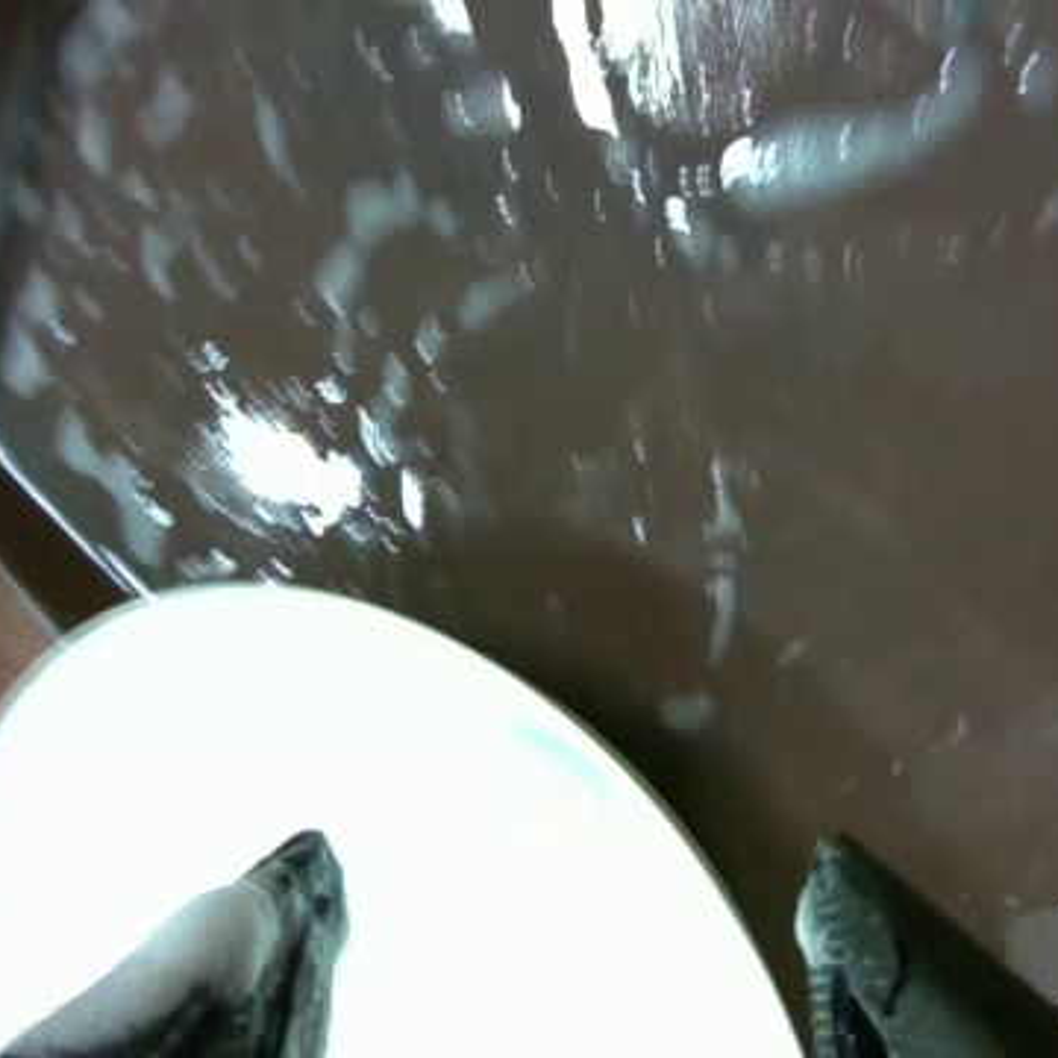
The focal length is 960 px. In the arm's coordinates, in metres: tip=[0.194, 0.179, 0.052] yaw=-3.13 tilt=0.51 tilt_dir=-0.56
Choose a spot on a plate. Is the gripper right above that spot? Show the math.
Plate: pixel (251, 709)
Where the gripper would land: (745, 685)
Gap right in the image ≈ -0.092 m
Gap up in the image ≈ -0.015 m
Image right, in the arm's axes = (cos(yaw), sin(yaw)) = (cos(-3.13), sin(-3.13)) = (-1.000, -0.012)
Image up, in the arm's axes = (-sin(yaw), cos(yaw)) = (0.012, -1.000)
Move = gap right * image right + gap up * image up = -0.092 * (-1.000, -0.012) + (-0.015) * (0.012, -1.000) = (0.092, 0.016) m
Target = tip + move = (0.194, 0.179) + (0.092, 0.016) = (0.286, 0.195) m
Distance to move = sqrt(0.092^2 + 0.016^2) = 0.093 m
Lined up (within 0.02 m)? 0.093 >= 0.02, so no
